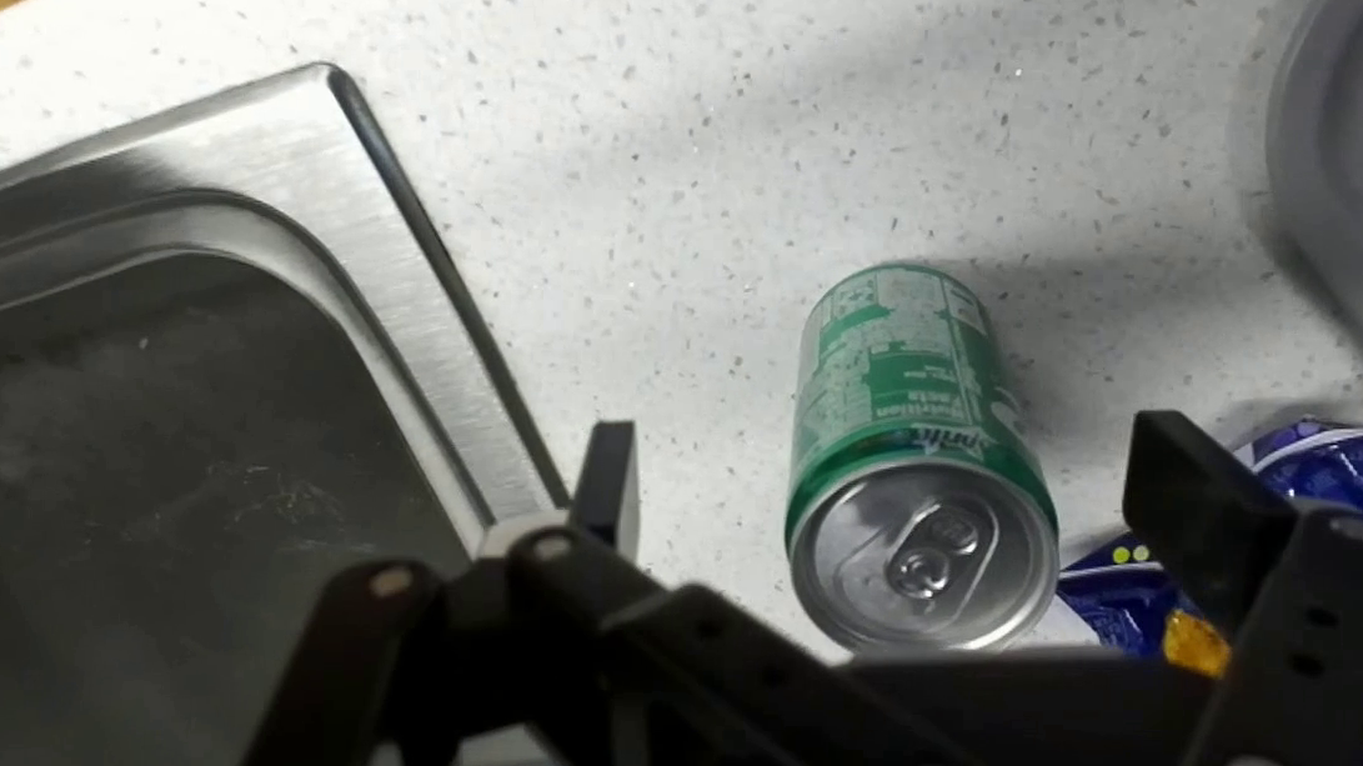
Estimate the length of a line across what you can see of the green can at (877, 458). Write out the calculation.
Real size ≈ 5.1 cm
Opposite edges: (790, 458), (1036, 458)
Apparent size = 1036 − 790 = 246 px
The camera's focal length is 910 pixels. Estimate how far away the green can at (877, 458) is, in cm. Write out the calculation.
Depth = focal length × real size / apparent size = 910 × 5.1 / 246 = 18.9 cm
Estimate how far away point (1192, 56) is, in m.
0.232
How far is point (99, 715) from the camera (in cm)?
47.5
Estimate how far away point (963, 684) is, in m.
0.090
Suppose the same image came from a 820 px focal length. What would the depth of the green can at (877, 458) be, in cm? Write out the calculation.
Depth = focal length × real size / apparent size = 820 × 5.1 / 246 = 17.0 cm
